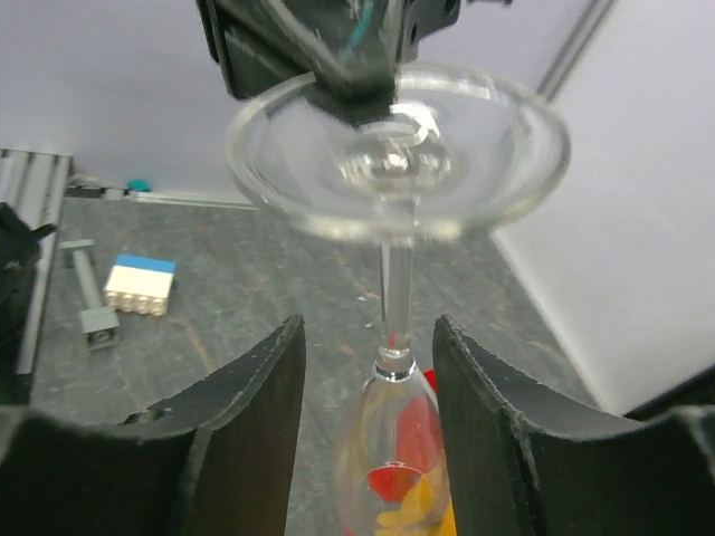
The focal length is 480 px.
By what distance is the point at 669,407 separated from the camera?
1.846 feet

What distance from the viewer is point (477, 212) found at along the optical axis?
82 millimetres

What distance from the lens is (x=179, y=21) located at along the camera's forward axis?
0.609 m

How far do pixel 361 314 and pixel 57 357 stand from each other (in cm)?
35.5

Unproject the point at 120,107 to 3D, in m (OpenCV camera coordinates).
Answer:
(-0.324, -0.220, 0.670)

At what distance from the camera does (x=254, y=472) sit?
85 mm

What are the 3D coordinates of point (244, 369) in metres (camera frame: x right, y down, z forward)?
(-0.023, 0.021, 0.100)

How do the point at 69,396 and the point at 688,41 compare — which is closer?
the point at 69,396

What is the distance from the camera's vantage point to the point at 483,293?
78.9 cm

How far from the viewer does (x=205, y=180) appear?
0.789 m

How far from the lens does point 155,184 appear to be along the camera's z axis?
2.532ft

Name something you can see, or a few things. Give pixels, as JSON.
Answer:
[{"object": "bowl", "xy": [396, 448]}]

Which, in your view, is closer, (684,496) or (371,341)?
(684,496)

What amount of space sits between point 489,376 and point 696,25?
744 mm

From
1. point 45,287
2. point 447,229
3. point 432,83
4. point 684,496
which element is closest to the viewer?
point 684,496

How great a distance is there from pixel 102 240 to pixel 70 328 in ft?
0.459

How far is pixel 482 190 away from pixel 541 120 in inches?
0.85

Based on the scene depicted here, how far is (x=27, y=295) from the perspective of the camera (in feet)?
1.706
